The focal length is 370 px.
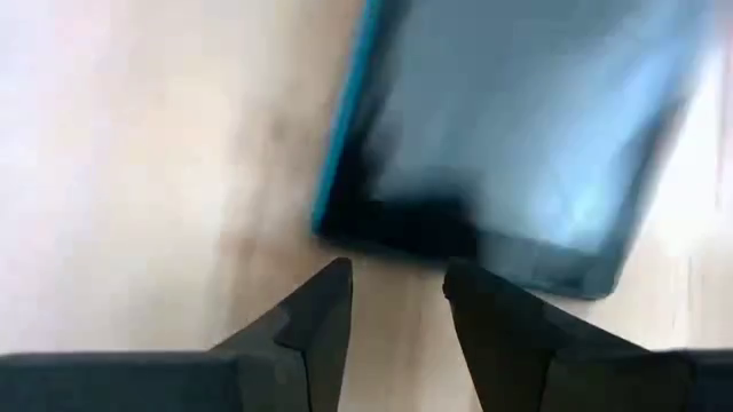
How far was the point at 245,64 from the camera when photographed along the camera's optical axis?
12.8 cm

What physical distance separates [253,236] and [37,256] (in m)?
0.061

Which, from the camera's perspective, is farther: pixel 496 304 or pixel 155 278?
pixel 155 278

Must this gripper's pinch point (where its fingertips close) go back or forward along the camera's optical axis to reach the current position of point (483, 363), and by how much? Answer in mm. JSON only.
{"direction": "back", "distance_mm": 29}

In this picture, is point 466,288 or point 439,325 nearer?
point 466,288

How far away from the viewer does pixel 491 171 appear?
0.443 feet

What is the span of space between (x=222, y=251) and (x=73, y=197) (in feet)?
0.153

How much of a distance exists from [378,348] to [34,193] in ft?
0.381

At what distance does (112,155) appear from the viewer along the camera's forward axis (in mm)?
115

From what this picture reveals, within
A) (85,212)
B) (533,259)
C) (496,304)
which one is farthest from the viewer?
(533,259)

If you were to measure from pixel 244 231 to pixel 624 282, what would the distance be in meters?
0.147

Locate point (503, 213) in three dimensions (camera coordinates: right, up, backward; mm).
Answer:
(49, -1, -135)

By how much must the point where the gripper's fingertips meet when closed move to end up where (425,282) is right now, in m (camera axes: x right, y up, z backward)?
(0.009, -0.006, -0.020)

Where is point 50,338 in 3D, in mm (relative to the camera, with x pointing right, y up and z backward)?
(-92, -37, -106)

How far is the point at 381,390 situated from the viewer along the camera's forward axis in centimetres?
12.3

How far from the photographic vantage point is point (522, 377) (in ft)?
0.217

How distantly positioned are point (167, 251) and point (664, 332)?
188 millimetres

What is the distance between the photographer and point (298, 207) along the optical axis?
12.5cm

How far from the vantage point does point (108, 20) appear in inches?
4.74

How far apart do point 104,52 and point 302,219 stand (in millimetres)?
84

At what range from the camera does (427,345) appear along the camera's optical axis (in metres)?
0.128

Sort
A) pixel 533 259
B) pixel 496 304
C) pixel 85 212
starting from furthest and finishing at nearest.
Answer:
pixel 533 259 > pixel 85 212 > pixel 496 304

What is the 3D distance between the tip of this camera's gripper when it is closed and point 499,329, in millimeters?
40

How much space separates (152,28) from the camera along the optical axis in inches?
4.84

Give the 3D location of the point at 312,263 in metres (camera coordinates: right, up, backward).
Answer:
(-0.019, -0.018, -0.124)

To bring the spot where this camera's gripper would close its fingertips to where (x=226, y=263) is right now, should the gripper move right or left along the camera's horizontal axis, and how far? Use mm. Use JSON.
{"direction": "left", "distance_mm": 56}

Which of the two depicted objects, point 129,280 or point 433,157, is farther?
point 433,157
